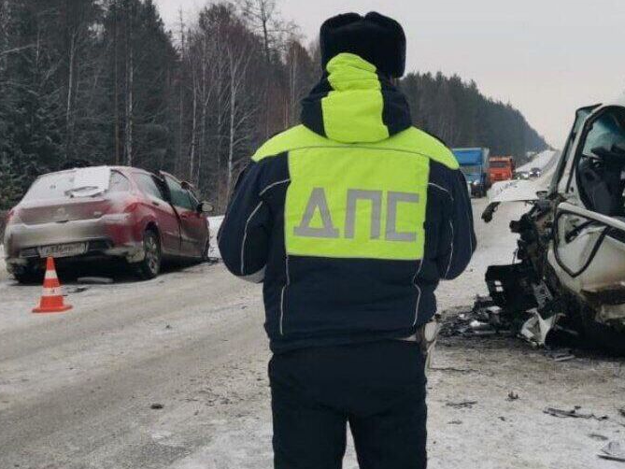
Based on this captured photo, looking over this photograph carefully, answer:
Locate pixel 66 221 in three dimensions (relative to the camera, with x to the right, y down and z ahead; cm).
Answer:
(-321, -16, 984)

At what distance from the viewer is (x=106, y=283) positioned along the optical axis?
425 inches

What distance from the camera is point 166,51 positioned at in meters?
44.6

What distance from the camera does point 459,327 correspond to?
7628 mm

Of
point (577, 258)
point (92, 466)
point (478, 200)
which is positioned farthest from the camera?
point (478, 200)

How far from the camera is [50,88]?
32628 mm

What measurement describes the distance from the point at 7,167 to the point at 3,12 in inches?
427

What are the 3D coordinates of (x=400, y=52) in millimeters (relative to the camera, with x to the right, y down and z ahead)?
(276, -569, 2347)

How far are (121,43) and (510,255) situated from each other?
30.1 meters

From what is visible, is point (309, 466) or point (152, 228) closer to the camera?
point (309, 466)

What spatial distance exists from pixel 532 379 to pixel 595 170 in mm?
2117

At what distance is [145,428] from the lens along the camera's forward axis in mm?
4456

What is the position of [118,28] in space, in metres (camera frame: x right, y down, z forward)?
(-10.10, -10.71, 39.26)

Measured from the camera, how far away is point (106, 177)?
10570 mm

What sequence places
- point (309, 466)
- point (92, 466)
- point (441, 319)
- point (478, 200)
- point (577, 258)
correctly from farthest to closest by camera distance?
1. point (478, 200)
2. point (441, 319)
3. point (577, 258)
4. point (92, 466)
5. point (309, 466)

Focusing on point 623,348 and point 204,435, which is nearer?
point 204,435

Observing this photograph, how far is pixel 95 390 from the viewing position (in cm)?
531

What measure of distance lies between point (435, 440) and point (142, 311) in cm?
499

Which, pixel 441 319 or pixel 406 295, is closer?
pixel 406 295

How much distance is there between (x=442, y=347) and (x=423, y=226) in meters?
4.78

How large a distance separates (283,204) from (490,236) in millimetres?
17368

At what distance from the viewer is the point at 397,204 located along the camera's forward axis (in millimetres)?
2175

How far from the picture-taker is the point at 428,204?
2.25 m
